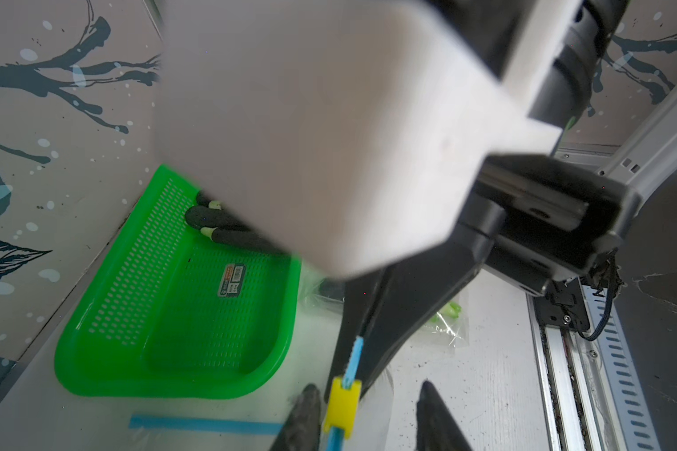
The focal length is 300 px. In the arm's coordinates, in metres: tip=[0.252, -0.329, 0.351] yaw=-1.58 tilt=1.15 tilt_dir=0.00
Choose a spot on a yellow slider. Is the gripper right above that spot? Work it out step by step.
Yellow slider: pixel (342, 407)
Spot straight below the gripper: (368, 392)
Error right in the image ≈ -0.008 m
Error up in the image ≈ -0.005 m
Image right, in the arm's axes = (cos(yaw), sin(yaw)) = (cos(-1.58), sin(-1.58)) = (-0.009, -1.000)
Image up, in the arm's axes = (-sin(yaw), cos(yaw)) = (1.000, -0.009)
Move = error right × image right + error up × image up = -0.008 × (-0.009, -1.000) + (-0.005) × (1.000, -0.009) = (-0.005, 0.008) m
Target = tip + move = (0.252, -0.329) + (-0.005, 0.008) = (0.247, -0.321) m
Distance to move = √((-0.005)² + 0.008²) = 0.009 m
Lined up (within 0.02 m)? 0.009 < 0.02, so yes
